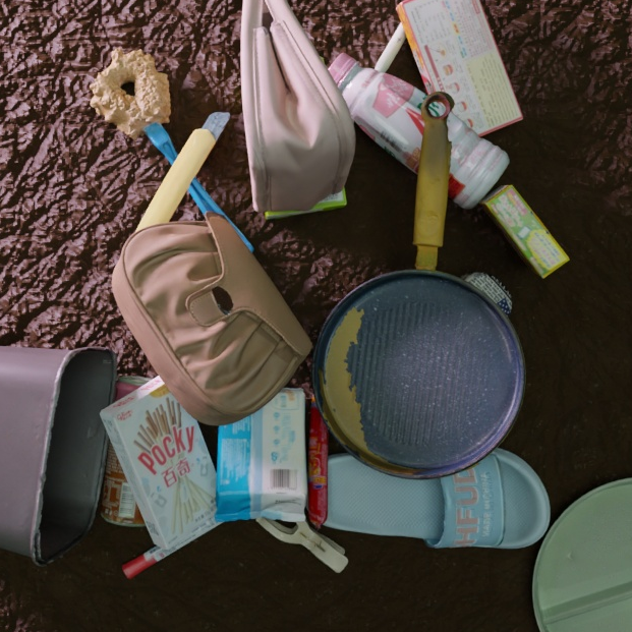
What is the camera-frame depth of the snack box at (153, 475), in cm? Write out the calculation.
Edge pixels: (132, 391), (199, 537)
Actual size parallel to the image plane ≈ 15.9 cm
Size in the image = √((199 - 132)² + (537 - 391)²) = 161 px
Focal length ≈ 930 px
Depth = focal length × actual size / size in the image = 930 × 15.9 / 161 = 91.8 cm
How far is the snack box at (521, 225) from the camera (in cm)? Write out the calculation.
Edge pixels: (494, 191), (556, 270)
Actual size parallel to the image plane ≈ 9.7 cm
Size in the image = √((556 - 494)² + (270 - 191)²) = 100 px
Depth = focal length × actual size / size in the image = 930 × 9.7 / 100 = 90.2 cm
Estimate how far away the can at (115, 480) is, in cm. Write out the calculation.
Edge pixels: (128, 375), (123, 526)
Actual size parallel to the image plane ≈ 15.5 cm
Size in the image = √((128 - 123)² + (526 - 375)²) = 151 px
Depth = focal length × actual size / size in the image = 930 × 15.5 / 151 = 95.5 cm
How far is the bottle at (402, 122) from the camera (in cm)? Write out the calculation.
Edge pixels: (329, 65), (493, 187)
Actual size parallel to the image plane ≈ 20.3 cm
Size in the image = √((493 - 329)² + (187 - 65)²) = 204 px
Depth = focal length × actual size / size in the image = 930 × 20.3 / 204 = 92.5 cm
